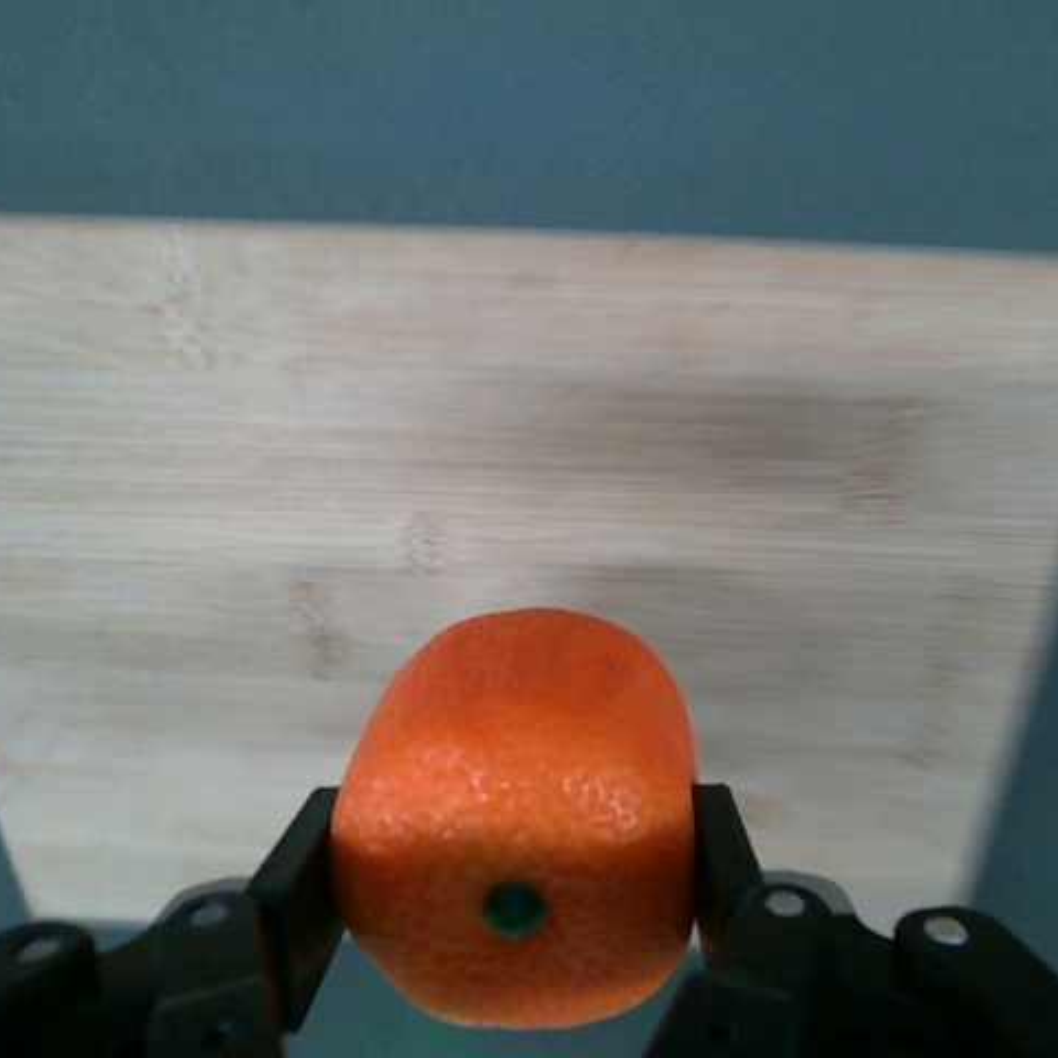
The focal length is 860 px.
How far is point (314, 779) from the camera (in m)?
0.277
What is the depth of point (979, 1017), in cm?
9.0
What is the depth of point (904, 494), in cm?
23.0
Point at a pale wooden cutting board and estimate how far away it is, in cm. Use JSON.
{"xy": [210, 463], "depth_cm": 23.1}
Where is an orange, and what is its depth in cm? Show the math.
Position in the image: (514, 814)
Opposite edges: (334, 813), (691, 821)
Size in the image = √((691 − 334)² + (821 − 813)²) = 357 px
Real size ≈ 5.6 cm
Distance from the camera = focal length × real size ÷ size in the image = 860 × 5.6 ÷ 357 = 13.5 cm
